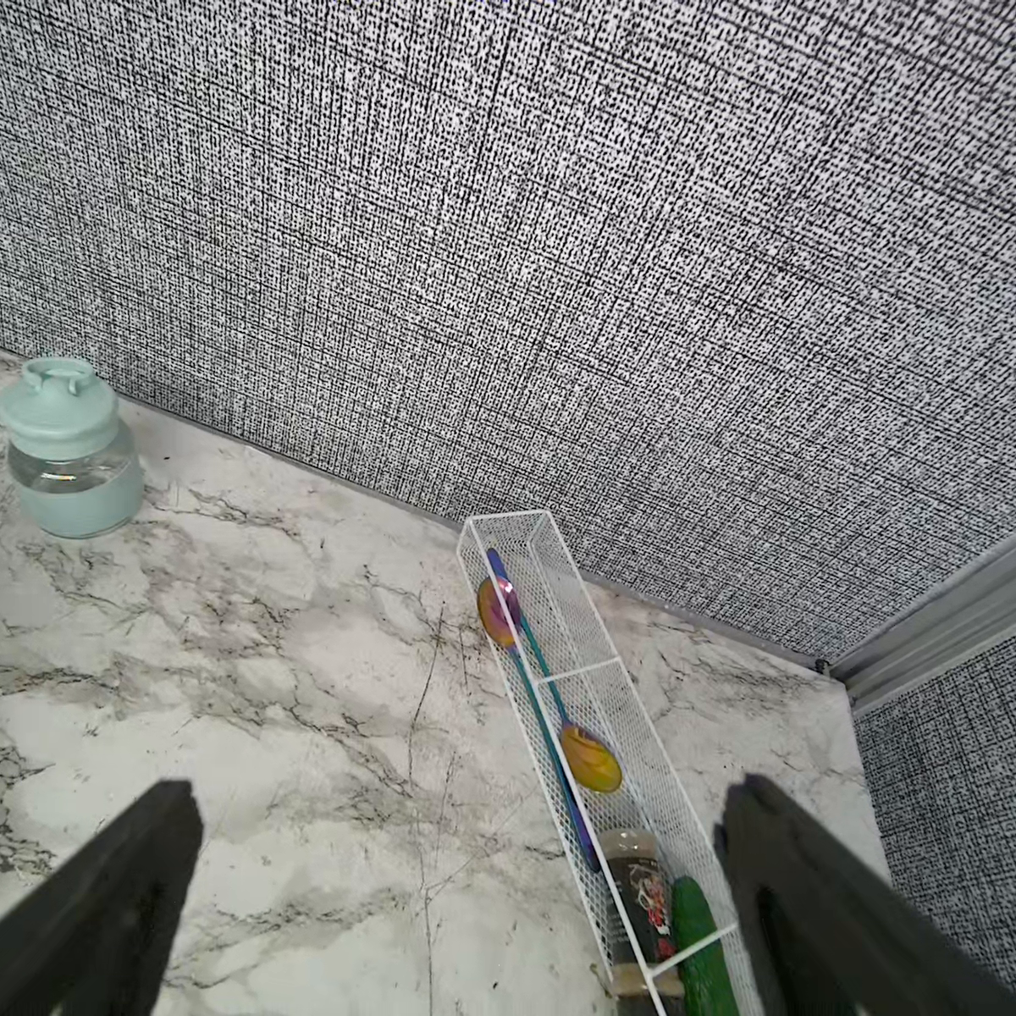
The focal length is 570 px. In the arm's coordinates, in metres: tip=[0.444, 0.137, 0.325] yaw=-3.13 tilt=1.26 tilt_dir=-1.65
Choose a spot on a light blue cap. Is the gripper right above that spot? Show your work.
Light blue cap: pixel (56, 407)
Where the gripper would land: (313, 1014)
Error right in the image ≈ -0.231 m
Error up in the image ≈ 0.272 m
Image right, in the arm's axes = (cos(yaw), sin(yaw)) = (cos(-3.13), sin(-3.13)) = (-1.000, -0.012)
Image up, in the arm's axes = (-sin(yaw), cos(yaw)) = (0.012, -1.000)
Move = error right * image right + error up * image up = -0.231 * (-1.000, -0.012) + 0.272 * (0.012, -1.000) = (0.234, -0.269) m
Target = tip + move = (0.444, 0.137) + (0.234, -0.269) = (0.678, -0.132) m
Length of the move = sqrt(0.234^2 + (-0.269)^2) = 0.357 m
Lined up (within 0.02 m)? 0.357 >= 0.02, so no
